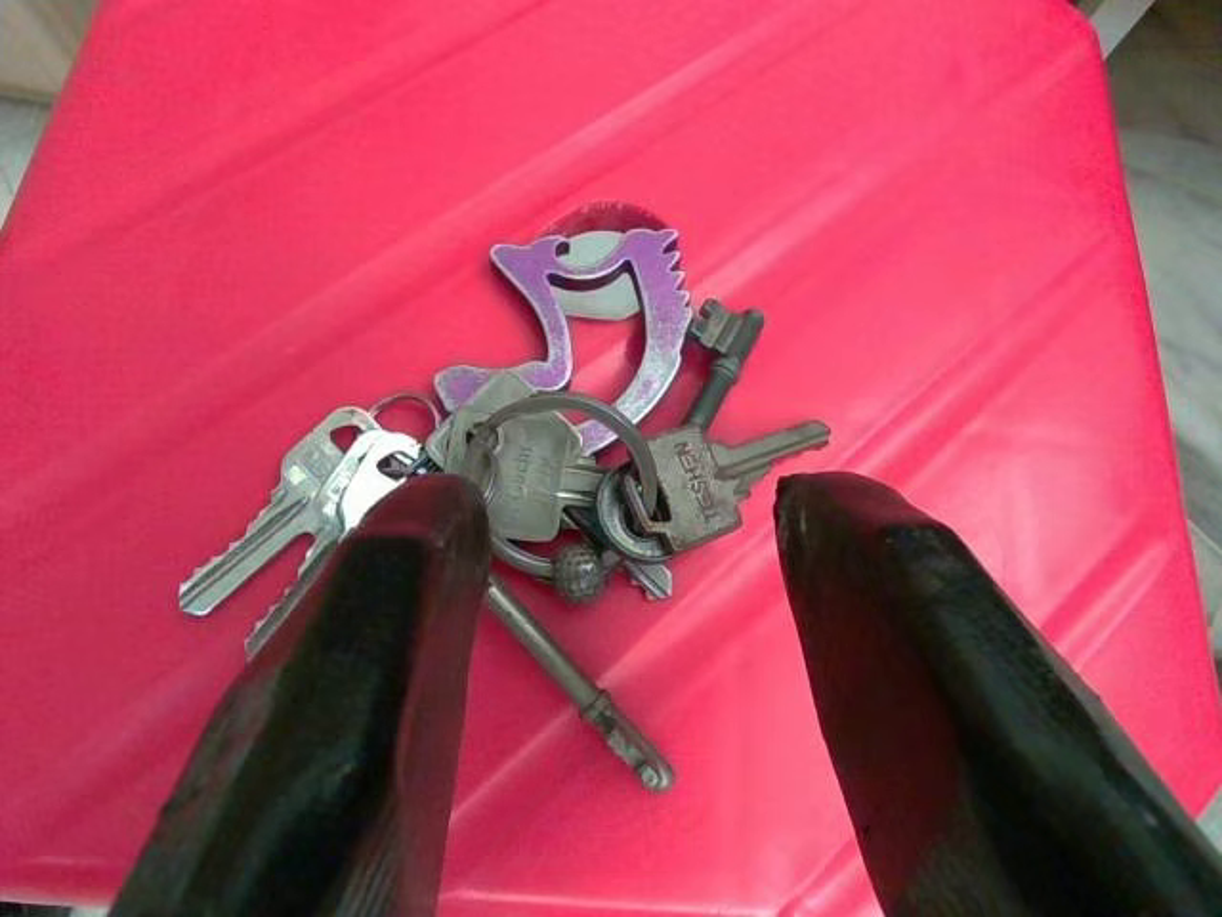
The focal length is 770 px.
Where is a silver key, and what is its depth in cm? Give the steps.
Position in the image: (316, 457)
Edges: (204, 615), (365, 413)
Size in the image = sqrt((365 - 204)^2 + (615 - 413)^2) = 258 px
Physical size: about 4.4 cm
Depth = focal length * physical size / size in the image = 770 * 4.4 / 258 = 13.1 cm
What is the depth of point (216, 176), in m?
0.162
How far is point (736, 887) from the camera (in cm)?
12.9
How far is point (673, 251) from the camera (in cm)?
16.6
